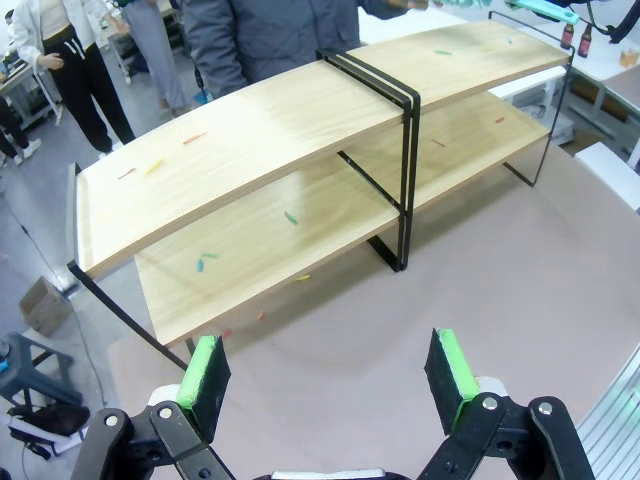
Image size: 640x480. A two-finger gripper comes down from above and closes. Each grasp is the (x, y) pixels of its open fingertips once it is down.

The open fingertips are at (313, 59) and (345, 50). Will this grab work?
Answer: No

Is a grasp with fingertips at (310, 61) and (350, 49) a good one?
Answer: No

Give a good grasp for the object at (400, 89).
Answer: [[346, 85], [387, 71]]

